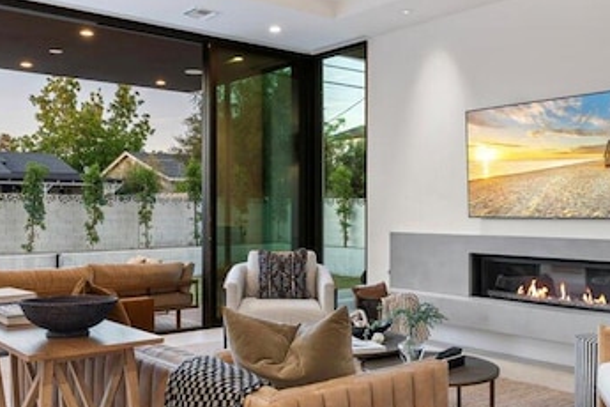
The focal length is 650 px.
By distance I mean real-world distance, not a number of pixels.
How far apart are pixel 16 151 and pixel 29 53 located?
2.10 m

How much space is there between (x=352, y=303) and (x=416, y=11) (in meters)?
2.91

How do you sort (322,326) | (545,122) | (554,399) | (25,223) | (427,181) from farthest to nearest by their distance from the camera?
(25,223) → (427,181) → (545,122) → (554,399) → (322,326)

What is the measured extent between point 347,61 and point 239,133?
1359 mm

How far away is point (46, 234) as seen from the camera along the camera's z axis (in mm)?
8575

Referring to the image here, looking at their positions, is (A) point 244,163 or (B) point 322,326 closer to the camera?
(B) point 322,326

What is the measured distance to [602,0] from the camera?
4.70 m

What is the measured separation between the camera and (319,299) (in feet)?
17.6

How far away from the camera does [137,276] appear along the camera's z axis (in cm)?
589

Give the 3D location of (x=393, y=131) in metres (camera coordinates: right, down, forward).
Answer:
(0.84, -0.68, 6.23)

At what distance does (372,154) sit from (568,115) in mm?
2066

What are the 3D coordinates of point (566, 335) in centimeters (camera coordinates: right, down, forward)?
(188, 95, 469)

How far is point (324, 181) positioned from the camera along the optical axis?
7.10 m

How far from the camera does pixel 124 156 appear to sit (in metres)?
9.03

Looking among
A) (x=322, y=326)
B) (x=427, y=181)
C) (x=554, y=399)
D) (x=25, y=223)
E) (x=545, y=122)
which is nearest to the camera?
(x=322, y=326)

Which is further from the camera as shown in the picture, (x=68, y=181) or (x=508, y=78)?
(x=68, y=181)

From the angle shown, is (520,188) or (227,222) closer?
(520,188)

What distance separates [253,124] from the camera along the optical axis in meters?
6.80

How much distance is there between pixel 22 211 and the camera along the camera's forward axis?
27.6 feet

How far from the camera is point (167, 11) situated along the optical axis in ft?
18.3

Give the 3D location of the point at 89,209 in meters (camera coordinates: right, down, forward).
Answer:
(-2.92, 0.08, 8.84)

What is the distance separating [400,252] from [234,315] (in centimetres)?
395

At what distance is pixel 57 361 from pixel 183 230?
269 inches
